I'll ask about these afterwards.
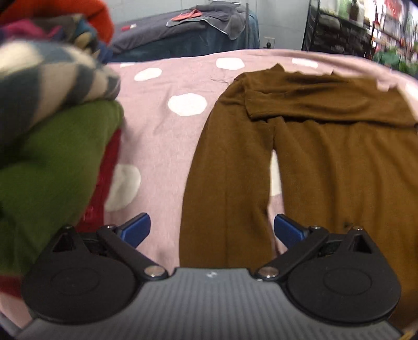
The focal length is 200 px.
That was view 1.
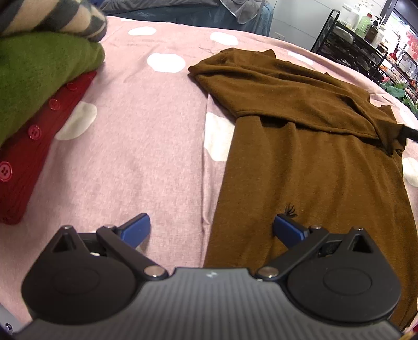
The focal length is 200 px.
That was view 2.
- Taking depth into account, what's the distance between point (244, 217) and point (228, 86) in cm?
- 18.1 centimeters
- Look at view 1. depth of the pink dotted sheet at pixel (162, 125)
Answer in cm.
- 29.4 centimeters
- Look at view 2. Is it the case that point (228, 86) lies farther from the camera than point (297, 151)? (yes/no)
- yes
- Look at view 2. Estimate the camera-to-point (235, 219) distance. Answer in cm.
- 15.9 centimeters
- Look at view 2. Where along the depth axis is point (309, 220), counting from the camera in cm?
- 17.0 centimeters
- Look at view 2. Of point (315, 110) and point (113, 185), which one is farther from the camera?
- point (315, 110)
